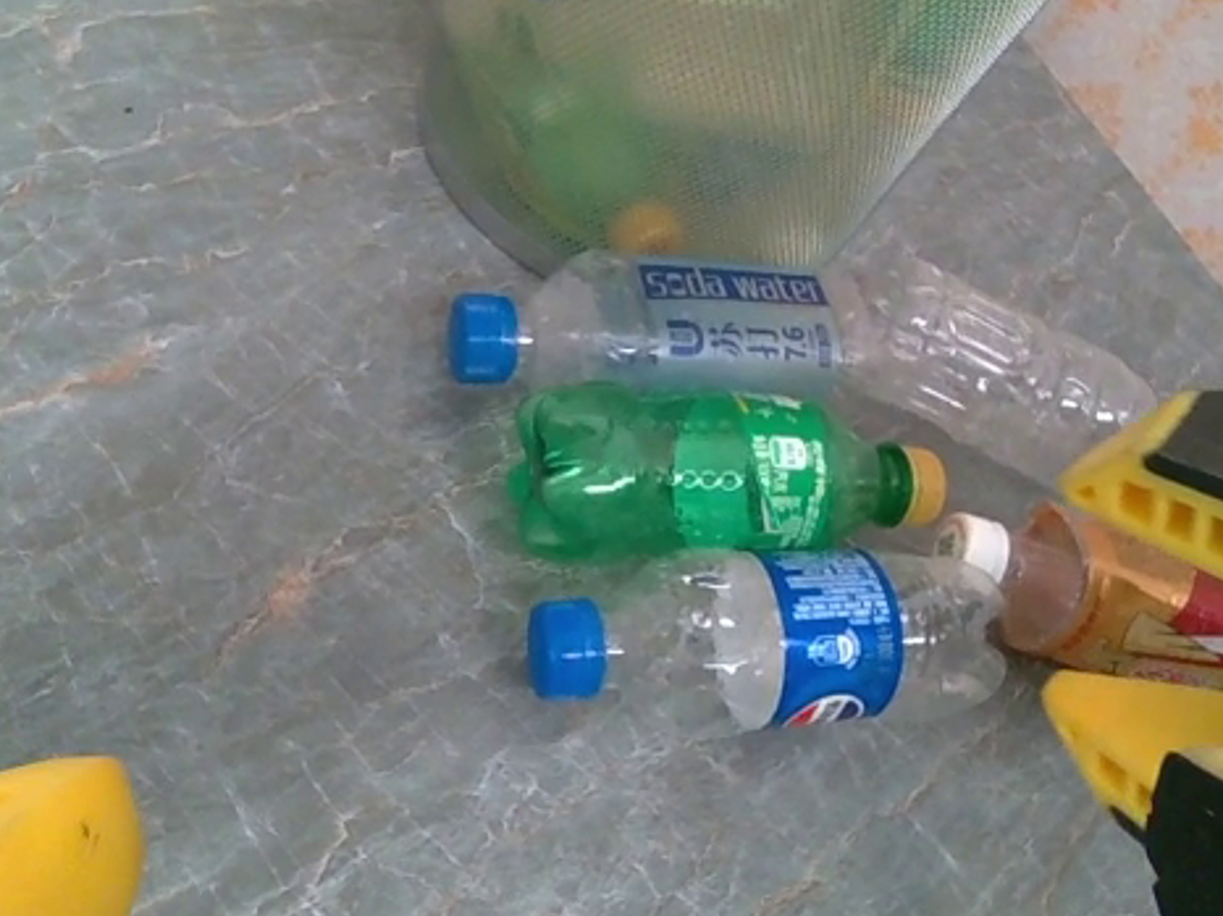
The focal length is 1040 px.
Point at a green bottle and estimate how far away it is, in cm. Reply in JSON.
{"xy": [688, 473], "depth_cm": 33.5}
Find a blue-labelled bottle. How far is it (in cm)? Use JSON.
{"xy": [809, 639], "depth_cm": 31.3}
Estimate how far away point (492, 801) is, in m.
0.311
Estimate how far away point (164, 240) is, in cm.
38.4
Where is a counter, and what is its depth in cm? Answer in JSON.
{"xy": [114, 316], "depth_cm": 35.9}
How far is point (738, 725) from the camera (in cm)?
32.3
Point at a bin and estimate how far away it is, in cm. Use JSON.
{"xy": [712, 27], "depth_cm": 32.4}
